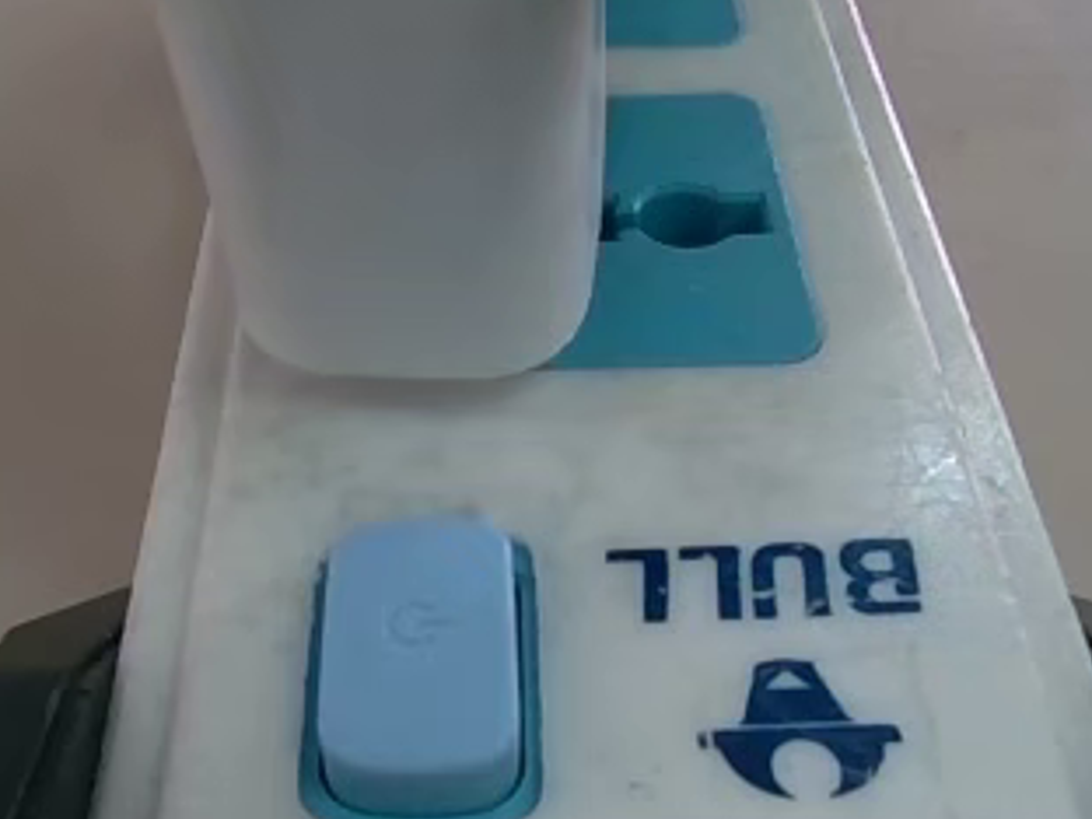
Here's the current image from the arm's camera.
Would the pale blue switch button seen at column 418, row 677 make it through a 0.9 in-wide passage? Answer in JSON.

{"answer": true}

